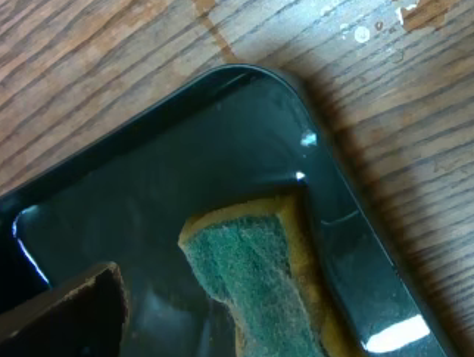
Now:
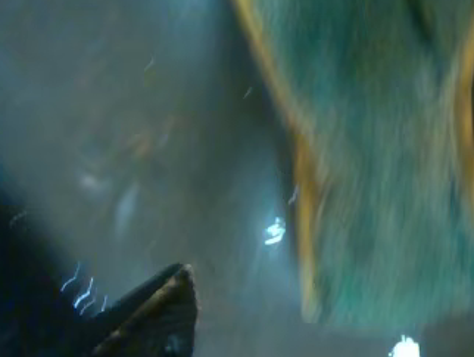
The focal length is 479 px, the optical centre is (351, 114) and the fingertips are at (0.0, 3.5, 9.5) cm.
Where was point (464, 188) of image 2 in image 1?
[314, 326]
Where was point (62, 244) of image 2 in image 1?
out of view
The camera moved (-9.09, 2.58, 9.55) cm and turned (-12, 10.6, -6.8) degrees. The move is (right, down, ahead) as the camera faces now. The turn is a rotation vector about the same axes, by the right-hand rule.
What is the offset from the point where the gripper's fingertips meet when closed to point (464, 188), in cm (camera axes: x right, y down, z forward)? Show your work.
In image 1: (314, 326)
Lens distortion: small
Without the rotation = (314, 326) rotated by (12, -10.6, 6.8) degrees = (209, 209)
Parallax in x = 209 - 464 = -255 px
Pixels from centre = 209 - 351 = -142 px
Depth = (focal length * move right - pixels from centre * move ahead) / parallax = (479 * (-9.09) - (-142) * 9.55) / (-255) = (-4354.11 - (-1356.1)) / (-255) = -2998.01 / (-255) = 11.8 cm
Right of the camera = (x - centre x) * depth / focal length = (464 - 351) * 11.8 / 479 = 2.8 cm
Down from the camera = (y - centre y) * depth / focal length = (188 - 114) * 11.8 / 479 = 1.8 cm
From the fingertips = (right, down, depth) - fingertips = (2.8, 1.8, 11.8) - (0.0, 3.5, 9.5) = (2.8, -1.7, 2.3) cm
Between the fingers? no
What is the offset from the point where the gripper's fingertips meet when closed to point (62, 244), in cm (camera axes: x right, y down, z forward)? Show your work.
In image 1: out of view, so can't triangulate
Estimated depth ~ 14.6 cm
Right of the camera = (x - centre x) * depth / focal length = (62 - 351) * 14.6 / 479 = -8.8 cm
Down from the camera = (y - centre y) * depth / focal length = (244 - 114) * 14.6 / 479 = 4.0 cm
From the fingertips = (right, down, depth) - fingertips = (-8.8, 4.0, 14.6) - (0.0, 3.5, 9.5) = (-8.8, 0.5, 5.1) cm
Between the fingers? no
